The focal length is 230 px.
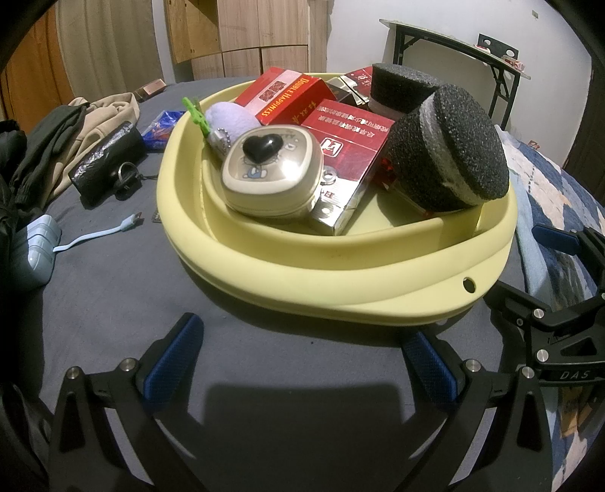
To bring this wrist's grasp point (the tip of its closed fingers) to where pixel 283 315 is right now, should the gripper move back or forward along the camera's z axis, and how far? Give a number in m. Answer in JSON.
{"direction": "back", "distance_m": 0.026}

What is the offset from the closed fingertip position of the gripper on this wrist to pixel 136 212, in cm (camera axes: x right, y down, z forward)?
(-12.5, -6.4, 1.4)

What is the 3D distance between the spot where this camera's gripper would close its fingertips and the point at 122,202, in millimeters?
170

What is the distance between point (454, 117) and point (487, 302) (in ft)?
0.35

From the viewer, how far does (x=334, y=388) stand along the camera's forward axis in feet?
0.28

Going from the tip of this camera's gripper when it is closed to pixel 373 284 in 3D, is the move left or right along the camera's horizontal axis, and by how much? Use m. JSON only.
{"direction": "right", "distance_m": 0.023}

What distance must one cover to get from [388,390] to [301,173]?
10.0 centimetres

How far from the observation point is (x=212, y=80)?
1.088 feet

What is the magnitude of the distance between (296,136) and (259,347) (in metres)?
0.10

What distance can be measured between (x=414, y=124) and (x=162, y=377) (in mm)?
147

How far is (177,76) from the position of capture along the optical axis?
139.9 centimetres

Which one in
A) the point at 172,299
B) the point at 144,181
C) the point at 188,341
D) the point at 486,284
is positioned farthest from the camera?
the point at 144,181

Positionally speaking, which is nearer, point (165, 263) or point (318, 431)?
point (318, 431)

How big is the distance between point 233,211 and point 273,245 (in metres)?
0.03

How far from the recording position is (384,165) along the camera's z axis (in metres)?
0.13

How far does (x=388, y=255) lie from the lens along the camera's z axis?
86 mm

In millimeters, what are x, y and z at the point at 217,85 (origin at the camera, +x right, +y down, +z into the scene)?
(-141, -285, 305)

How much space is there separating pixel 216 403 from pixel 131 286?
0.08 meters

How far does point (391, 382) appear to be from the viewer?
0.282 ft

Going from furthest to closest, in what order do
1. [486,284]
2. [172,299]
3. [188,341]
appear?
[172,299] > [188,341] > [486,284]

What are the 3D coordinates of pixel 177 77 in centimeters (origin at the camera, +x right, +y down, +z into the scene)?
(-107.5, -154.5, 140.3)

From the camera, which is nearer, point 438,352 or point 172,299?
point 438,352

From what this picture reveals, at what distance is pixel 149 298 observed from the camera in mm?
107

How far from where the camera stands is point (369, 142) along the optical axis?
0.12 metres

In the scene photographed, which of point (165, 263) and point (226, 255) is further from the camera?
point (165, 263)

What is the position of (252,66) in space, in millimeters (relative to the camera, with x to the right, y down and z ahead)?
(-336, -1335, 1253)

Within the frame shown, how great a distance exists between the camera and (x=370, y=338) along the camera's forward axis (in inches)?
3.88
